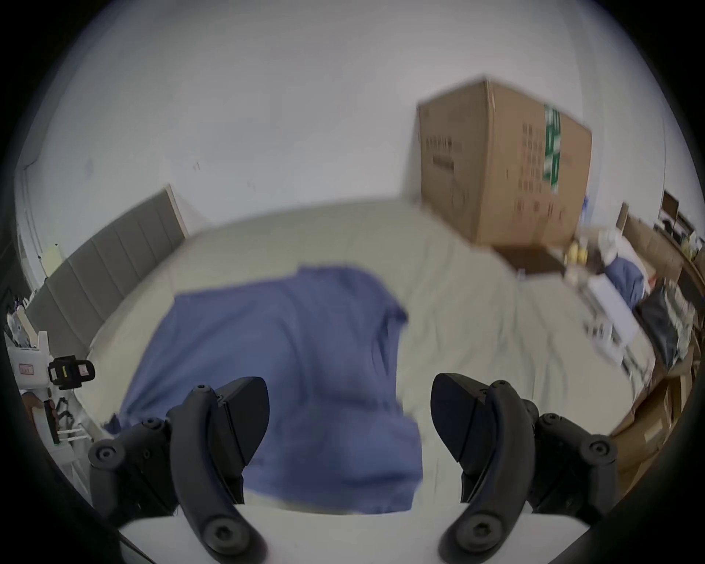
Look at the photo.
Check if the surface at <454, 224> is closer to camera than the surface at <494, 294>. No
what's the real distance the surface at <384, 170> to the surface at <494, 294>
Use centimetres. The distance of the surface at <384, 170> from the surface at <494, 294> is about 85.4 centimeters.
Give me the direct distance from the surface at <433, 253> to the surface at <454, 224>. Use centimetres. Straight-line distance, the surface at <433, 253> to the surface at <454, 224>: 22.1 centimeters.
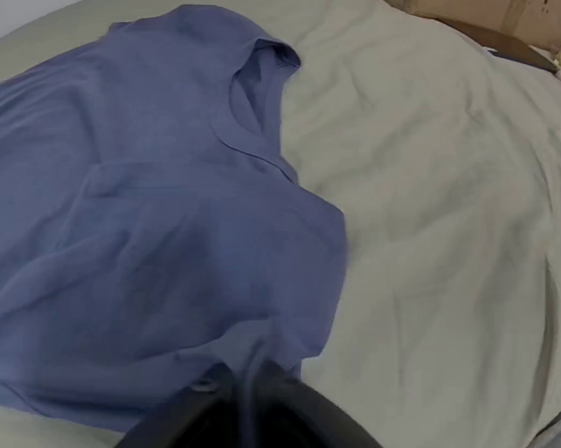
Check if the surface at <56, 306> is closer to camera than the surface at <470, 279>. Yes
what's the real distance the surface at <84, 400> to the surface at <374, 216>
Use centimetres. The distance of the surface at <84, 400> from the surface at <374, 216> is about 19.8 centimeters.
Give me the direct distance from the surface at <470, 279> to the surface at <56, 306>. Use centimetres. Straight-line distance, the surface at <470, 279> to the surface at <56, 306>: 25.0 centimeters.
